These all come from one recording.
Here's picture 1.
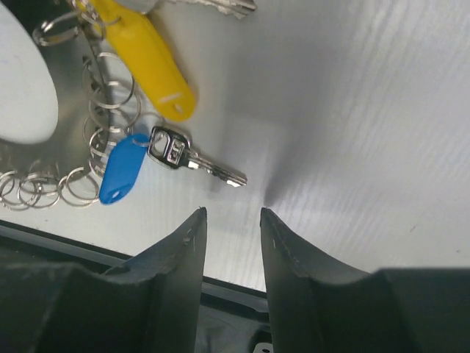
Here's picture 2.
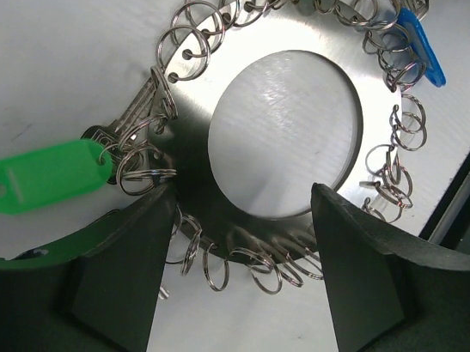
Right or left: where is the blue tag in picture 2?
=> right
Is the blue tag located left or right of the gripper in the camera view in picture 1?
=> left
